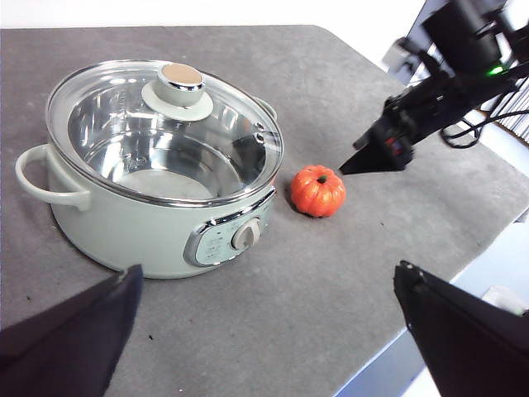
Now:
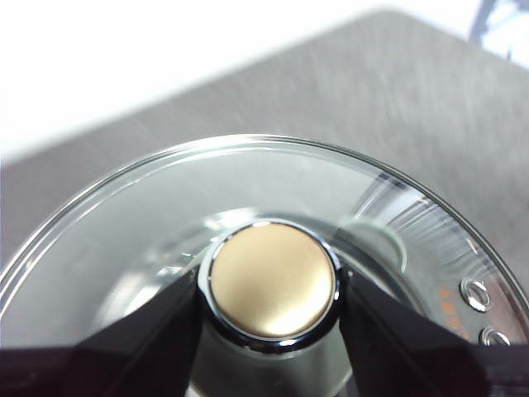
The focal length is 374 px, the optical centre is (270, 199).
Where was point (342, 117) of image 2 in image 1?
[265, 79]
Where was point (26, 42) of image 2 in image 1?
out of view
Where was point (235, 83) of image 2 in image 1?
[185, 35]
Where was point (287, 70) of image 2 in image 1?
[229, 39]
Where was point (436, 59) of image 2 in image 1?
[344, 64]
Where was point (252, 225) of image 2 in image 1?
out of view
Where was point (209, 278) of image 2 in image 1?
moved
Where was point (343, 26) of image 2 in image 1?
[281, 26]
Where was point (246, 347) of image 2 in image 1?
moved
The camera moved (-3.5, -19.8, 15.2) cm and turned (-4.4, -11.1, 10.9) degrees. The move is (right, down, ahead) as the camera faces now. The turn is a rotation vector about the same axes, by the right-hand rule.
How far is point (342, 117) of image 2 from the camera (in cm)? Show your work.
In image 1: (265, 79)
Lens distortion: small
Corrected for the turn = (265, 79) rotated by (4.4, 11.1, -10.9) degrees = (312, 41)
Disparity in y = 41 - 117 = -76 px
Pixels from centre = 41 - 199 = -158 px
Depth = (focal length * move down - pixels from centre * move ahead) / disparity = (374 * (-19.8) - (-158) * 15.2) / (-76) = (-7405.2 - (-2401.6)) / (-76) = -5003.6 / (-76) = 65.8 cm
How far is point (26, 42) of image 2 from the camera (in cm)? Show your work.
In image 1: out of view, so can't triangulate
Estimated depth ~ 50.0 cm
